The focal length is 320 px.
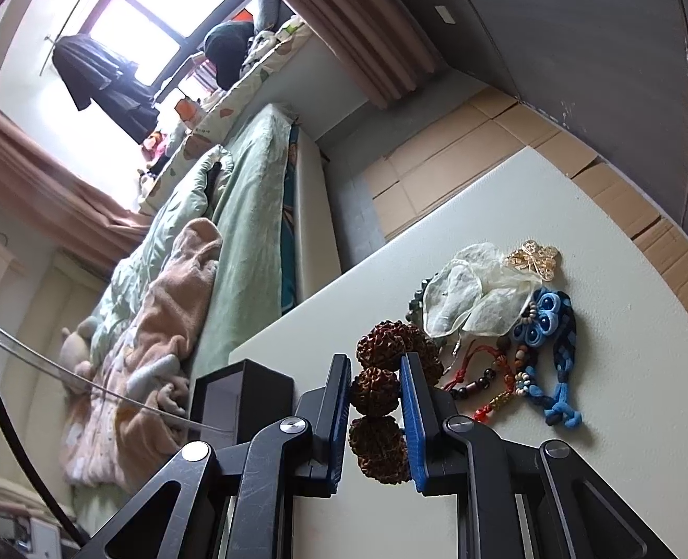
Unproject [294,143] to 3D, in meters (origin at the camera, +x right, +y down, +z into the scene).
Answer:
(-0.215, -0.568, 1.259)

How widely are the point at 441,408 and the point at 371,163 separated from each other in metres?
1.36

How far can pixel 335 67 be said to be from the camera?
136.1 centimetres

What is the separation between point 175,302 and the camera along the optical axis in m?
0.54

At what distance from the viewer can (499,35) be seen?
0.67 metres

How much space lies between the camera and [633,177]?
49.7 cm

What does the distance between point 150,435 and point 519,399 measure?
467 mm

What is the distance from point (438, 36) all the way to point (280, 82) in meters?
0.81

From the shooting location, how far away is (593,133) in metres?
0.58

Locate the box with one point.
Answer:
(235,399)

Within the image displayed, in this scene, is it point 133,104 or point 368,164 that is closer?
point 368,164

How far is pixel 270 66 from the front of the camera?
131.7 cm

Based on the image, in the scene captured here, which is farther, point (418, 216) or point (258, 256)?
point (418, 216)

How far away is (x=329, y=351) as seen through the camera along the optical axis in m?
0.29

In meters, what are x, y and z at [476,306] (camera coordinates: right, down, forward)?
(0.081, 0.017, 0.185)

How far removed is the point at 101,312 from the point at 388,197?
4.889ft

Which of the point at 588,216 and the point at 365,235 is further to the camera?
the point at 365,235

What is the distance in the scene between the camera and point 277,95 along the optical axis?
1.43 metres
